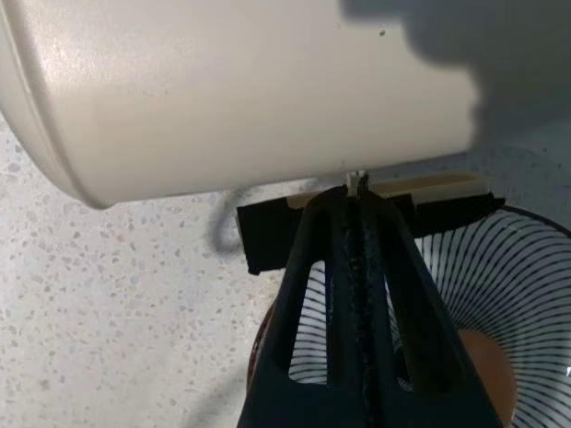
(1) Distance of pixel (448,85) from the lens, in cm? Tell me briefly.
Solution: Seen from the camera, pixel (448,85) lies at a depth of 10.1 centimetres.
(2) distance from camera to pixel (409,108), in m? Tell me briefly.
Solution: The distance between the lens and pixel (409,108) is 0.104 metres.
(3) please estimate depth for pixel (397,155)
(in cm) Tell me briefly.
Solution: The estimated depth of pixel (397,155) from the camera is 11.4 centimetres.
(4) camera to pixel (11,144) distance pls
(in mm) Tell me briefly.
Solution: The depth of pixel (11,144) is 260 millimetres.
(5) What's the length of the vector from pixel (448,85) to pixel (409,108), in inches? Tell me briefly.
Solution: The estimated distance from pixel (409,108) to pixel (448,85) is 0.3 inches.
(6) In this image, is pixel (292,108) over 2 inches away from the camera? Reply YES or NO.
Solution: YES.
